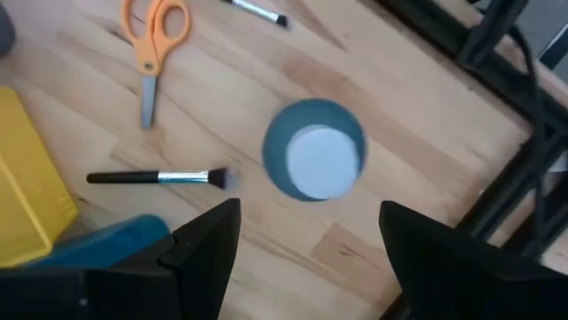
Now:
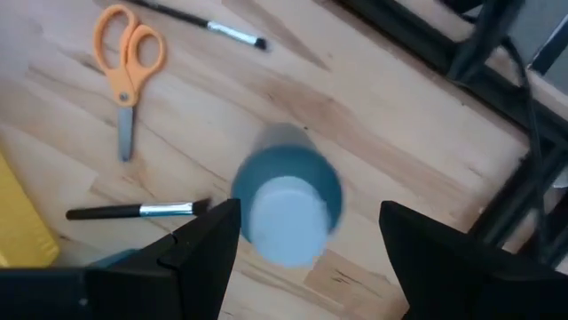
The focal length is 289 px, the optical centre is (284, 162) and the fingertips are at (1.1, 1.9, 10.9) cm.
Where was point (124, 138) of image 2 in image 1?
[146, 106]
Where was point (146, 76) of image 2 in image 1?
[171, 46]
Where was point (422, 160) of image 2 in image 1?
[428, 141]
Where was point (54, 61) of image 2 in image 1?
[83, 28]
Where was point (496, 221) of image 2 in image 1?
[495, 201]
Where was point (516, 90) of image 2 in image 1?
[520, 76]
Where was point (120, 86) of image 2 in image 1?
[145, 55]
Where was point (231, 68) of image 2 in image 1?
[253, 43]
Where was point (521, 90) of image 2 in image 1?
[526, 77]
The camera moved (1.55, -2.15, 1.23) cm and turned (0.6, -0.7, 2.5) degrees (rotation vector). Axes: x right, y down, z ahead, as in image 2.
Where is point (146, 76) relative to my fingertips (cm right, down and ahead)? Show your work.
Same point in image 1: (171, 46)
Lens distortion: small
With the camera's turn undone = (171, 46) rotated by (-0.6, 0.7, -2.5) degrees = (171, 55)
Disparity in x = 171 − 146 = 25 px
Pixels from centre = 171 − 284 = -113 px
Depth = (focal length × move right − pixels from centre × move ahead) / disparity = (289 × 1.55 − (-113) × 1.23) / 25 = (447.95 − (-138.99)) / 25 = 586.94 / 25 = 23.5 cm
Right of the camera = (x − centre x) × depth / focal length = (146 − 284) × 23.5 / 289 = -11.2 cm
Down from the camera = (y − centre y) × depth / focal length = (76 − 162) × 23.5 / 289 = -7.0 cm
From the fingertips = (right, down, depth) − fingertips = (-11.2, -7.0, 23.5) − (1.1, 1.9, 10.9) = (-12.3, -8.9, 12.6) cm
Between the fingers? no
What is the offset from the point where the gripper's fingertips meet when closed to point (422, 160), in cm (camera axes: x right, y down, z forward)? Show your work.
Same point in image 1: (428, 141)
Lens distortion: small
With the camera's turn undone = (428, 141) rotated by (-0.6, 0.7, -2.5) degrees = (431, 138)
Disparity in y = 138 − 160 = -22 px
Pixels from centre = 138 − 162 = -24 px
Depth = (focal length × move down − pixels from centre × move ahead) / disparity = (289 × (-2.15) − (-24) × 1.23) / (-22) = (-621.35 − (-29.52)) / (-22) = -591.83 / (-22) = 26.9 cm
Right of the camera = (x − centre x) × depth / focal length = (422 − 284) × 26.9 / 289 = 12.8 cm
Down from the camera = (y − centre y) × depth / focal length = (160 − 162) × 26.9 / 289 = -0.2 cm
From the fingertips = (right, down, depth) − fingertips = (12.8, -0.2, 26.9) − (1.1, 1.9, 10.9) = (11.7, -2.1, 16.0) cm
Between the fingers? no
